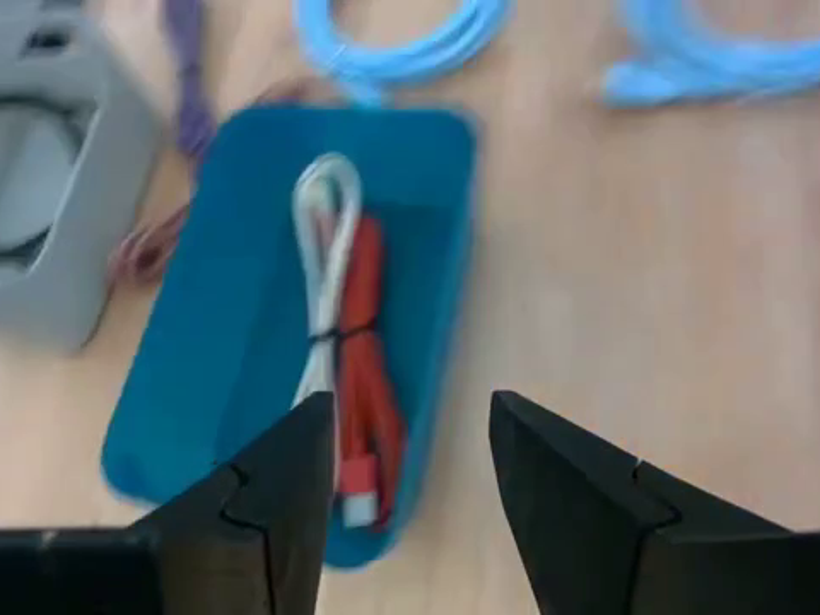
Distance from the fingertips to the blue bin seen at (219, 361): 18.5 centimeters.
